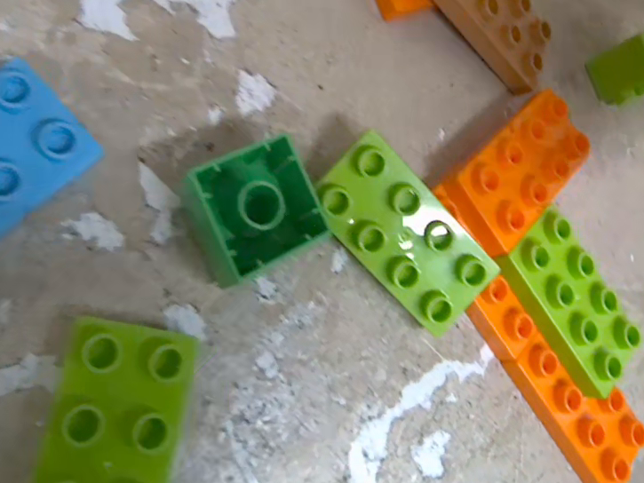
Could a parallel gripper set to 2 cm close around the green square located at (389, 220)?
no

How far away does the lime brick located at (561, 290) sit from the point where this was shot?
22.1 cm

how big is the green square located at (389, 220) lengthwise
6.3 cm

